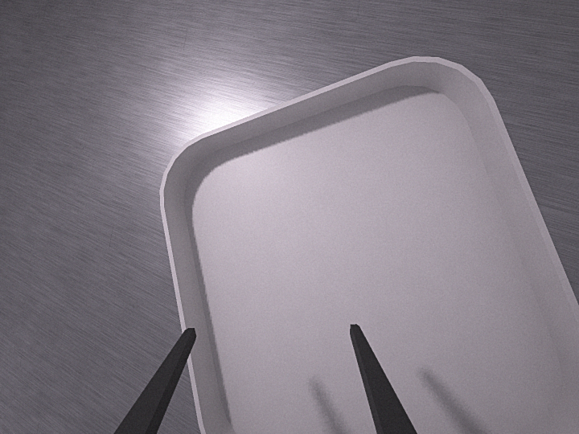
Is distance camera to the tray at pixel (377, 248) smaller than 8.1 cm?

No

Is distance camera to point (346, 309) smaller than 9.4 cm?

No

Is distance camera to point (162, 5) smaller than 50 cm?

Yes

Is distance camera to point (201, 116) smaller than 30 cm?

Yes

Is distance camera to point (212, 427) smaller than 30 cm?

Yes

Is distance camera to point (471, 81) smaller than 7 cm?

No

